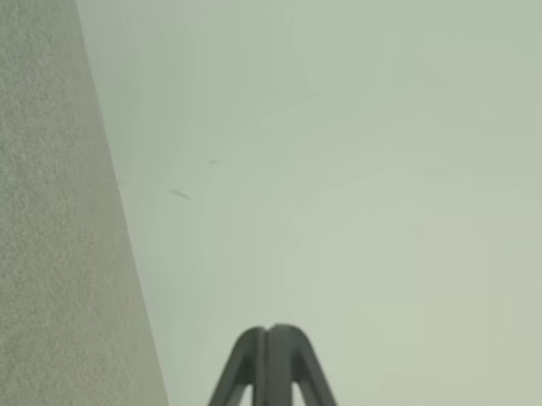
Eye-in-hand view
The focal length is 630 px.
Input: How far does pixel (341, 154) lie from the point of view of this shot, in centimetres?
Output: about 54.3 centimetres
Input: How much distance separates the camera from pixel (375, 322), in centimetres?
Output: about 58.2 centimetres
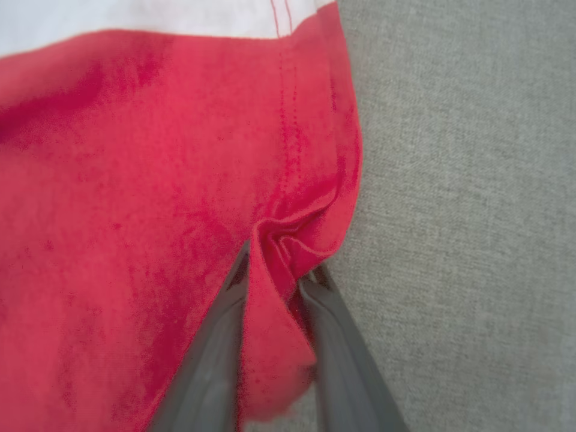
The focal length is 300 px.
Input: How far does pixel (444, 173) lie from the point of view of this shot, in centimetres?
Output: about 10.8 centimetres
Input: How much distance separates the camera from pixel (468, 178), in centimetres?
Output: about 10.7 centimetres
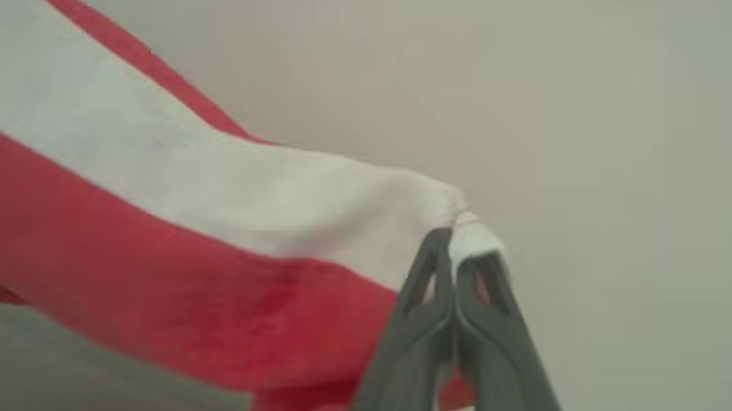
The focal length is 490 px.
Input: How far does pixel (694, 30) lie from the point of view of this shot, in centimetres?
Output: about 29.0 centimetres
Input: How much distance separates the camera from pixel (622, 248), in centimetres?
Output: about 32.4 centimetres
